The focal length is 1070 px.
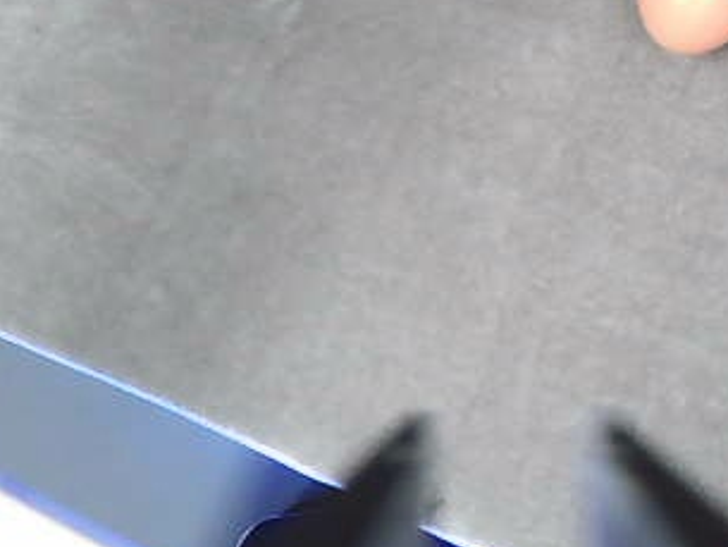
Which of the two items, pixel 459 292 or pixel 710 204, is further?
pixel 459 292

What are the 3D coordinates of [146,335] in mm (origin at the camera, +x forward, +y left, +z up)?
(416, 79, -23)

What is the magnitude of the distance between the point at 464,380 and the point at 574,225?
2.54 inches

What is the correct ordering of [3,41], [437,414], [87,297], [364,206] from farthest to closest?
[3,41], [87,297], [364,206], [437,414]

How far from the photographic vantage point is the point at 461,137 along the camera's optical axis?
1.261ft

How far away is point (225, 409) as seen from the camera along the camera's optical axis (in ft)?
1.299

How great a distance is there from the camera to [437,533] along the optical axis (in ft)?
1.159

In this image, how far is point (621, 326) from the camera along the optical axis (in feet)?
1.134

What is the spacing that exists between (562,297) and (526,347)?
2.1 cm

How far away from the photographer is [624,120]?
362 millimetres

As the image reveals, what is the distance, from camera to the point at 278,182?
410 millimetres

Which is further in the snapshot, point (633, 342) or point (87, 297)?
point (87, 297)

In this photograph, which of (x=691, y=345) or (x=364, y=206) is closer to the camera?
(x=691, y=345)

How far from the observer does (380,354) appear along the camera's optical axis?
378 mm

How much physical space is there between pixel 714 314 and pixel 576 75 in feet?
0.325

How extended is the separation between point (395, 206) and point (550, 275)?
6.4 cm

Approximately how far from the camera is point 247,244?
1.340ft

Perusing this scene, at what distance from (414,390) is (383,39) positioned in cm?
13.4

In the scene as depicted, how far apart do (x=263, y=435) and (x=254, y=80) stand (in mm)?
137

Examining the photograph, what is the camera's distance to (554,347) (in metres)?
0.353

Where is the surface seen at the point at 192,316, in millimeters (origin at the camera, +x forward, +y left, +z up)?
(411, 62, -16)

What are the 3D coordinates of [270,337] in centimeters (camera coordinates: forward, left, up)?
(39.6, 3.3, -2.3)

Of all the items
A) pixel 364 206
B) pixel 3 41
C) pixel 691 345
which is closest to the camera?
pixel 691 345
